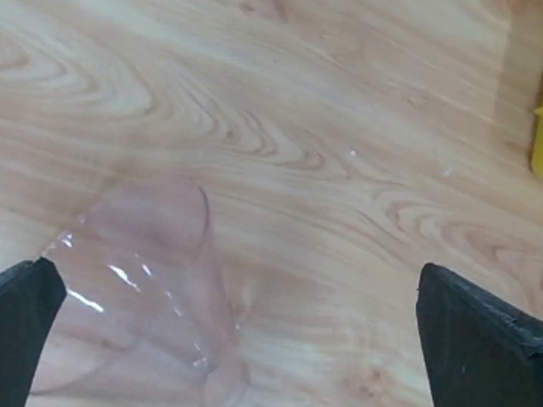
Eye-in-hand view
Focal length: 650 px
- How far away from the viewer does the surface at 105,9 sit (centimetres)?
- 33.6 centimetres.
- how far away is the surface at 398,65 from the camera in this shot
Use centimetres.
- 39.5 centimetres.
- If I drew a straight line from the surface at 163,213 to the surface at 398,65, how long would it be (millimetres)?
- 170 millimetres.
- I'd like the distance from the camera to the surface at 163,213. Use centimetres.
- 33.8 centimetres.
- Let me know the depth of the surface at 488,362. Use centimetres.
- 11.1 centimetres.
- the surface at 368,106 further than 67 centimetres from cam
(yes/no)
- No.
